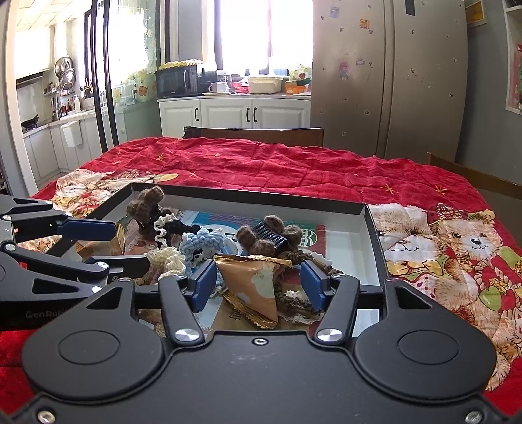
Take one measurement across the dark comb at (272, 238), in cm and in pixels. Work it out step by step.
Actual size ≈ 3.9 cm
Edges: (255, 225), (286, 250)
Size in pixels = √((286 - 255)² + (250 - 225)²) = 40 px
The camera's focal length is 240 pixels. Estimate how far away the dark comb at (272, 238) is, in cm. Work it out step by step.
Distance from the camera = focal length · actual size / size in pixels = 240 · 3.9 / 40 = 23.4 cm
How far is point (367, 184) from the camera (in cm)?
38.3
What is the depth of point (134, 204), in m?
0.238
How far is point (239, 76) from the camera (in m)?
1.924
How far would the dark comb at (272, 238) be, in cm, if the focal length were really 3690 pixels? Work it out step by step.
Distance from the camera = focal length · actual size / size in pixels = 3690 · 3.9 / 40 = 359.8 cm
